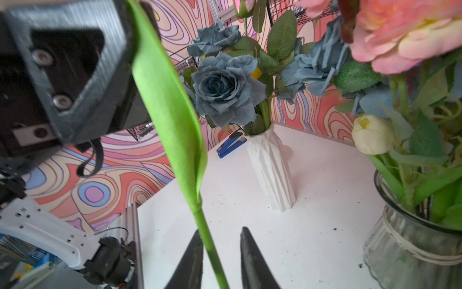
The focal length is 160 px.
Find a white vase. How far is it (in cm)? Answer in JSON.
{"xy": [271, 170], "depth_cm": 36.6}
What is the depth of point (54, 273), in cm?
60.8
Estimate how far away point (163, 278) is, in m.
0.441
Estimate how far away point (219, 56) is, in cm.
20.5
